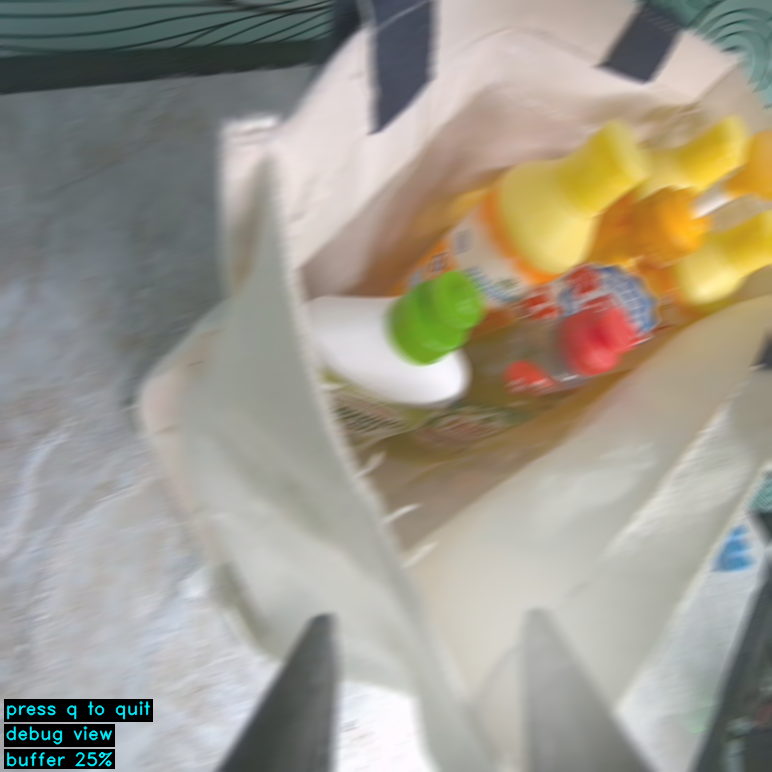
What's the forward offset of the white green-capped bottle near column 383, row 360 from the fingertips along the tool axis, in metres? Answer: Close to 0.134 meters.
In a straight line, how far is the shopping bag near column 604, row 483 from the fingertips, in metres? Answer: Close to 0.118 meters.
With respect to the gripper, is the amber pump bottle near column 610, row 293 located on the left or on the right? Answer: The answer is right.
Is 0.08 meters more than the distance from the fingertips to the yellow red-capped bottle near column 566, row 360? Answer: No.
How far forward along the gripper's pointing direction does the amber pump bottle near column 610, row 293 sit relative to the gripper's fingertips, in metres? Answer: 0.172 meters forward.
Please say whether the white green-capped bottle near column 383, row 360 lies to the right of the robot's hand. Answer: No.
